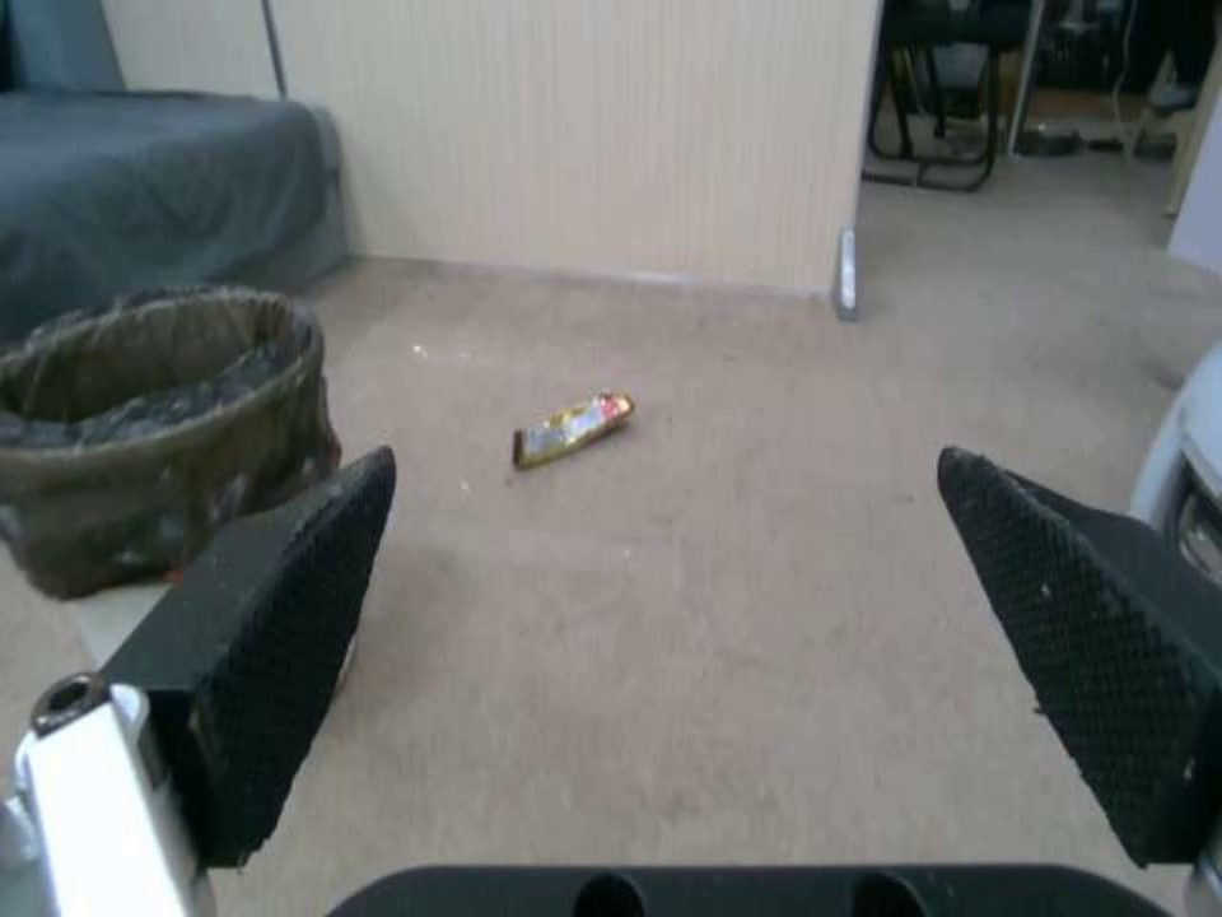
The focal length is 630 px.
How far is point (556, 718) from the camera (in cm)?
57.8
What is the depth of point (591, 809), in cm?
51.2
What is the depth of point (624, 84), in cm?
137.6
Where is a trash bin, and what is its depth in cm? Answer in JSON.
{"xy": [163, 415], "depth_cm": 42.3}
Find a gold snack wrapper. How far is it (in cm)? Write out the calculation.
Pixel: (587, 422)
Edges: (513, 455), (632, 402)
Size in the image = √((632 − 513)² + (455 − 402)²) = 130 px
Actual size ≈ 20.7 cm
Distance from the camera = focal length × actual size / size in the image = 630 × 20.7 / 130 = 100.3 cm
